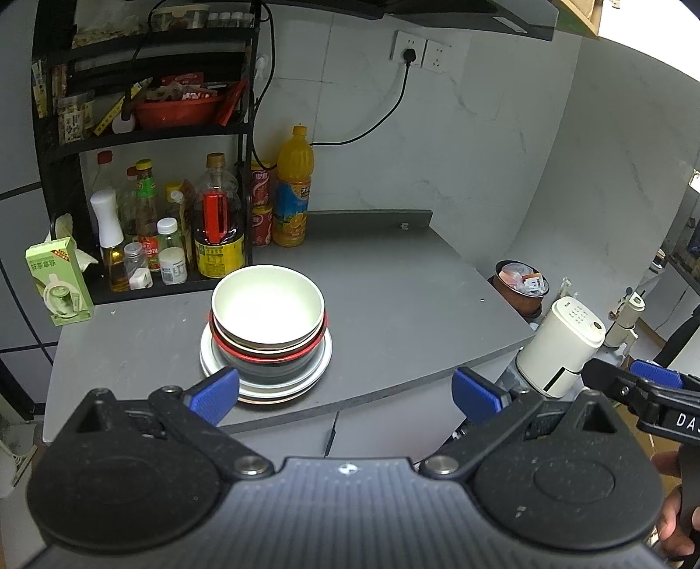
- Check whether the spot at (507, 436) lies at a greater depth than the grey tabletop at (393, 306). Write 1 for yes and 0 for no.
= 0
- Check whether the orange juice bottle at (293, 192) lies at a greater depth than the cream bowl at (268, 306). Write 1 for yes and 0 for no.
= 1
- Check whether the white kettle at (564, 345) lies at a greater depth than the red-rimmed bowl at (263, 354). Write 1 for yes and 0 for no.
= 1
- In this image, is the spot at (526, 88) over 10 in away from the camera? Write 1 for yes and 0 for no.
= 1
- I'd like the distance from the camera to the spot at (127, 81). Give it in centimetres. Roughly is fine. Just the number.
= 42
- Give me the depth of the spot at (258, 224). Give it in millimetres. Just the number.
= 718
